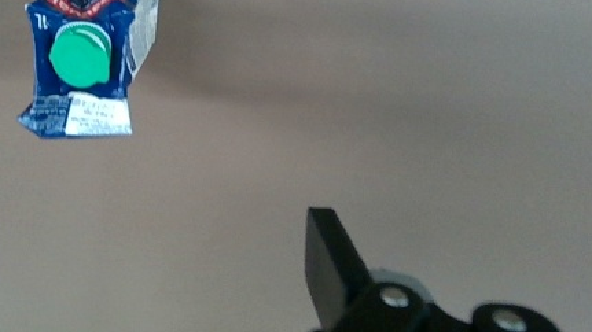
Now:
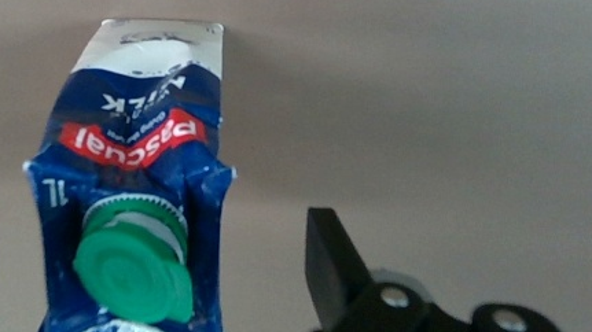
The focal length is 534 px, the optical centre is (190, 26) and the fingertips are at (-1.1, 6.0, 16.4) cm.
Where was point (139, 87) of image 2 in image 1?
out of view
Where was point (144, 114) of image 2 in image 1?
out of view
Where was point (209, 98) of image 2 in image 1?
out of view
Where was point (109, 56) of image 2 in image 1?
out of view
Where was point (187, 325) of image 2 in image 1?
[107, 86]
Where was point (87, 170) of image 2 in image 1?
[58, 12]
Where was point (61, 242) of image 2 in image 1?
[43, 46]
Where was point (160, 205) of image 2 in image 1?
[96, 29]
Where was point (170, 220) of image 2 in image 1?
[101, 35]
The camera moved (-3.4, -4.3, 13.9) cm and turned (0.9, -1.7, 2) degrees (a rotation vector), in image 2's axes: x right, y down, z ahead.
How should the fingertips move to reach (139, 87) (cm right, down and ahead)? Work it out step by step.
Same point in image 1: out of view, so can't triangulate
Estimated depth ≈ 21.4 cm
Right of the camera = (x − centre x) × depth ÷ focal length = (139 − 190) × 21.4 ÷ 534 = -2.0 cm
Down from the camera = (y − centre y) × depth ÷ focal length = (87 − 26) × 21.4 ÷ 534 = 2.4 cm
Offset = (right, down, depth) − fingertips = (-2.0, 2.4, 21.4) − (-1.1, 6.0, 16.4) = (-0.9, -3.6, 5.0) cm
Would the fingertips close on that exact spot? no
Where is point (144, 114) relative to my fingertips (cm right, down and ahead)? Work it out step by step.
Same point in image 1: out of view, so can't triangulate
Estimated depth ≈ 19.2 cm
Right of the camera = (x − centre x) × depth ÷ focal length = (144 − 190) × 19.2 ÷ 534 = -1.7 cm
Down from the camera = (y − centre y) × depth ÷ focal length = (114 − 26) × 19.2 ÷ 534 = 3.2 cm
Offset = (right, down, depth) − fingertips = (-1.7, 3.2, 19.2) − (-1.1, 6.0, 16.4) = (-0.6, -2.8, 2.8) cm
Would the fingertips close on that exact spot? no
